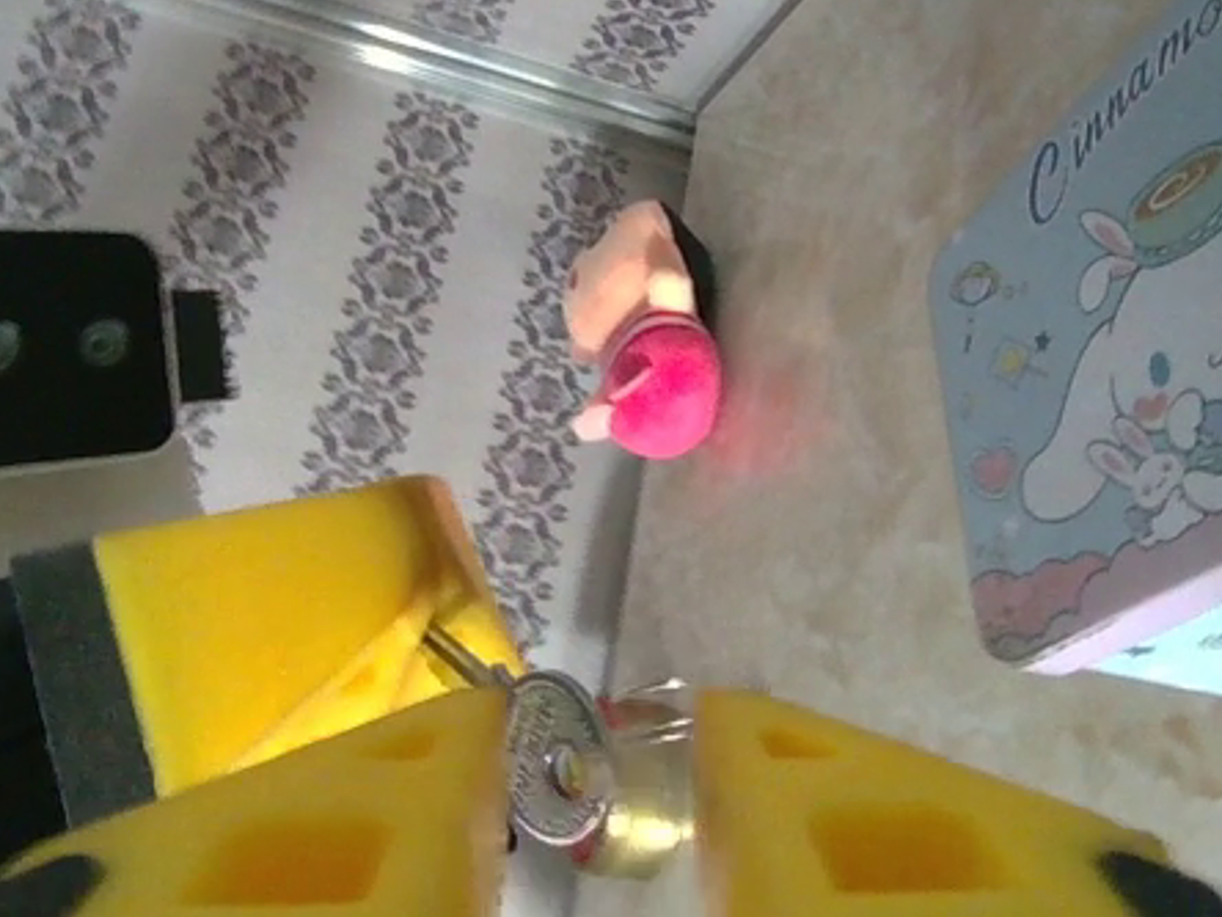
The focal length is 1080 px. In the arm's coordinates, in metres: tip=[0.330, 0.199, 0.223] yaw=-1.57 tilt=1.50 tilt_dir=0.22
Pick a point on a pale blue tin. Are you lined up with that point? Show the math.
Pale blue tin: at (1201, 326)
Where the gripper would land if lowered straight down: right of the picture
Offset right in the picture ≈ -0.012 m
Offset up in the picture ≈ 0.119 m
Picture right, in the arm's axes = (cos(yaw), sin(yaw)) = (cos(-1.57), sin(-1.57)) = (0.001, -1.000)
Picture up, in the arm's axes = (-sin(yaw), cos(yaw)) = (1.000, 0.001)
Move = offset right × picture right + offset up × picture up = -0.012 × (0.001, -1.000) + 0.119 × (1.000, 0.001) = (0.119, 0.012) m
Goal = tip + move = (0.330, 0.199) + (0.119, 0.012) = (0.449, 0.211) m
Distance to move = √(0.119² + 0.012²) = 0.120 m
Lined up (within 0.02 m)? 0.120 ≥ 0.02, so no
